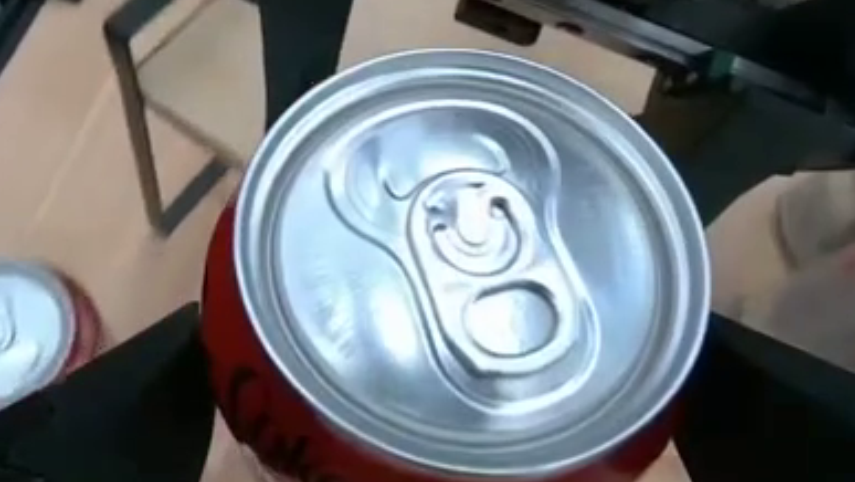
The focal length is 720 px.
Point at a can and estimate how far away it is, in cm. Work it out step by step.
Position in the image: (456, 279)
Edges: (204, 301), (708, 301)
Span in the image = 708 − 204 = 504 px
Physical span ≈ 6.1 cm
Distance = focal length × physical span / span in the image = 720 × 6.1 / 504 = 8.7 cm
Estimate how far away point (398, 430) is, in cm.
7.6
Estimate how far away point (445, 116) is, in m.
0.094
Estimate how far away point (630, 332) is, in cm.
8.4
